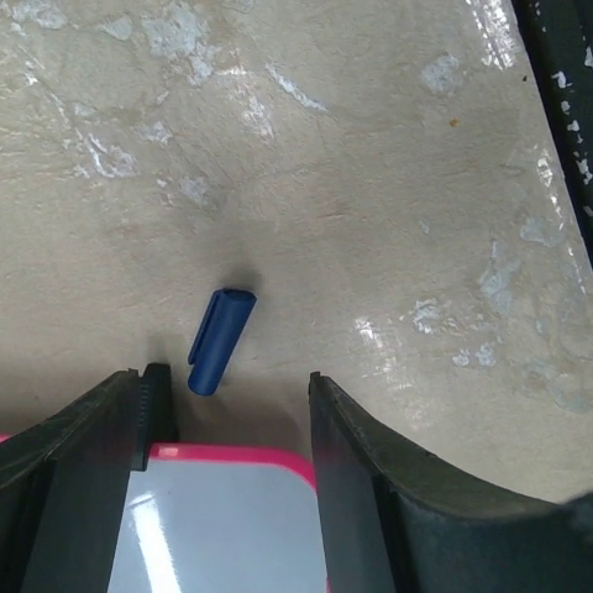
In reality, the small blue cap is 1.5 cm wide.
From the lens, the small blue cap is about 17.6 cm away.
